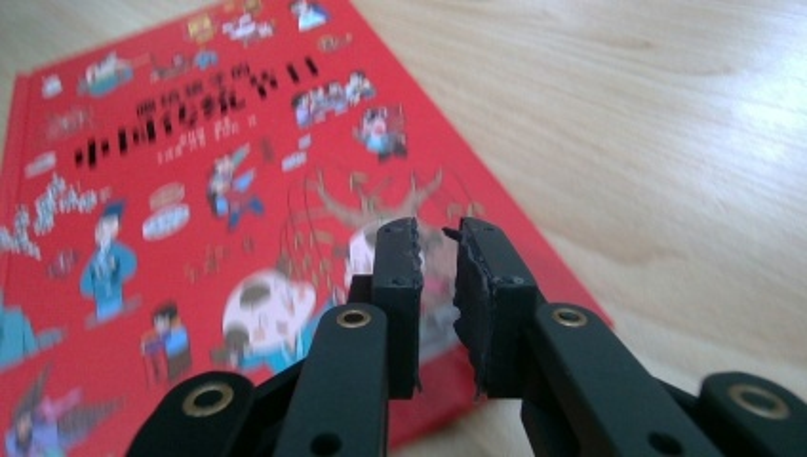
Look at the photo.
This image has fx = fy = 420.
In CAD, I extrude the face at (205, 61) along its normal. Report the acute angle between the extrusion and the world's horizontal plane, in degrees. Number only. 89
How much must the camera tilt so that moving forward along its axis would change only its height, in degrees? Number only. 34
